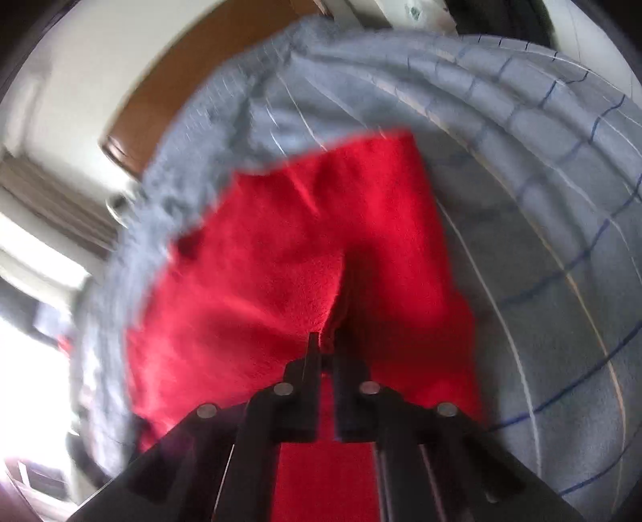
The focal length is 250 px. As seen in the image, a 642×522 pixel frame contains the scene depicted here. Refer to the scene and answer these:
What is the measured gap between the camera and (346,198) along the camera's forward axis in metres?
0.16

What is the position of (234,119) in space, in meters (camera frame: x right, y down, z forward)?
(-0.206, -0.351, 0.454)

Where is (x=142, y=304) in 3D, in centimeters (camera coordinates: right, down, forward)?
(-26.9, 4.4, 29.1)

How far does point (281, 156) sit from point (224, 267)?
138 mm

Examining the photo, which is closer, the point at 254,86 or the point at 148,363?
the point at 148,363

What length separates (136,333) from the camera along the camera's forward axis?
263 mm

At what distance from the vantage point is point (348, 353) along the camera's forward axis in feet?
0.32

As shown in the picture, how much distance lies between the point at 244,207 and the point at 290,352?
5.69 inches

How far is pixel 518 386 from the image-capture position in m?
0.07

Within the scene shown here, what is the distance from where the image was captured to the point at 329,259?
0.460 ft

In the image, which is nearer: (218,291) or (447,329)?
(447,329)

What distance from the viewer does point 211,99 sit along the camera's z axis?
0.81 m

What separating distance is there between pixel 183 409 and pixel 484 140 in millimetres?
297

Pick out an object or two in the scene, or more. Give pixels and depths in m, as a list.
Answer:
- red sweater [261, 281]: 0.165 m

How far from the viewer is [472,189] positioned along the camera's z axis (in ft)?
0.40

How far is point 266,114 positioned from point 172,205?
0.875ft

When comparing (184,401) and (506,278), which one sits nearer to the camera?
(506,278)

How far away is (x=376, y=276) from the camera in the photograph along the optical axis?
12.0cm
